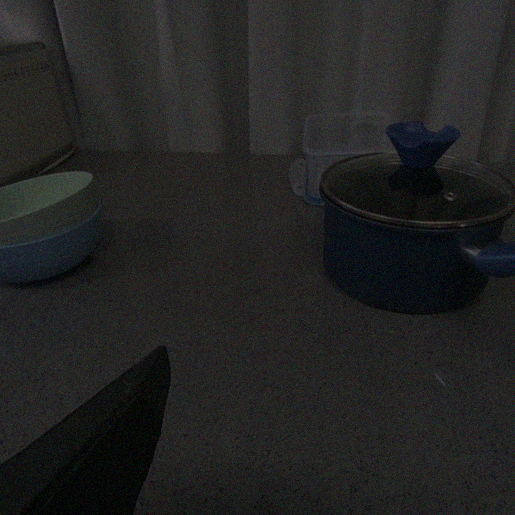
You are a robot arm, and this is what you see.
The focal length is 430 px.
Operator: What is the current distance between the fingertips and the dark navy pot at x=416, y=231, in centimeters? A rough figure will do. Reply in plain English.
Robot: approx 23cm
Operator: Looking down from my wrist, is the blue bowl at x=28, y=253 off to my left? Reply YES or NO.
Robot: YES
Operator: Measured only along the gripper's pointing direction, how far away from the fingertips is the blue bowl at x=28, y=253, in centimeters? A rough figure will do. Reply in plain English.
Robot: I'd say 24cm.
